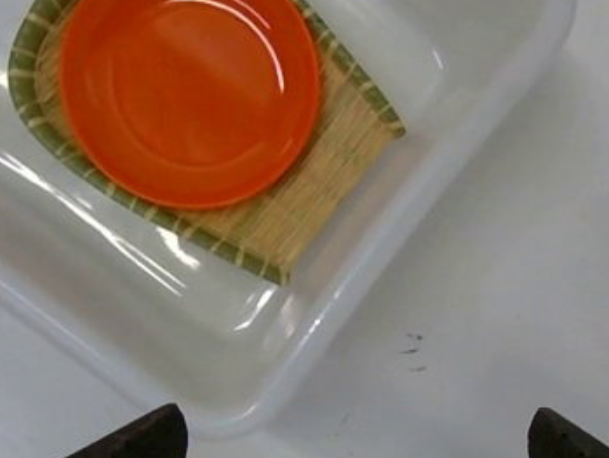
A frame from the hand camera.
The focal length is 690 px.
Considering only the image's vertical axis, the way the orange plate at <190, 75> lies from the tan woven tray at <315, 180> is up.
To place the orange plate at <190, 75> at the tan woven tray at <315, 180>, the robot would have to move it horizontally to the right in the image.
